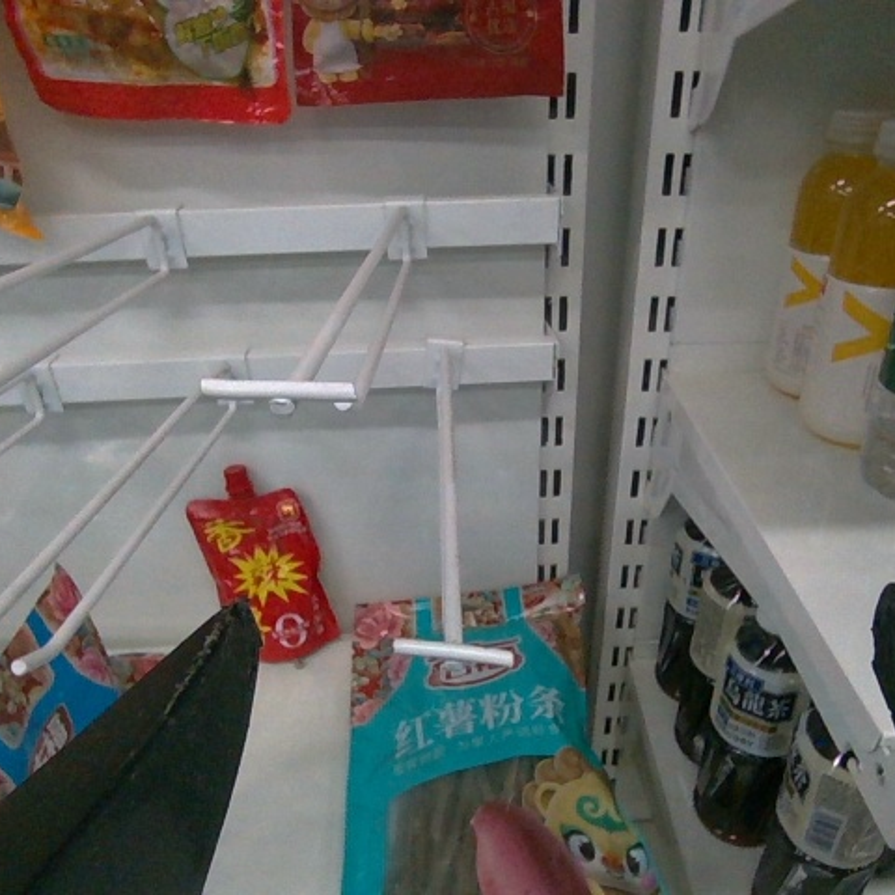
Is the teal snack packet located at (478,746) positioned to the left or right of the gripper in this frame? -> Left for the teal snack packet located at (478,746).
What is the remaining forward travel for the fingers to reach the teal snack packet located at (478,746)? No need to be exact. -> Approx. 26 centimetres.
